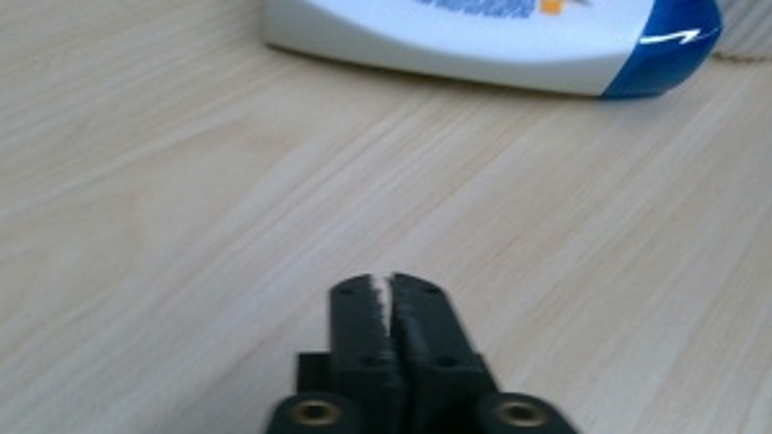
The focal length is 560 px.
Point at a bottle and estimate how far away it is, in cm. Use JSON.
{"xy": [489, 19], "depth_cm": 19.2}
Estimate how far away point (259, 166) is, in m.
0.180
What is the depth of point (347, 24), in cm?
19.0
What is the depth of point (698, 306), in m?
0.173
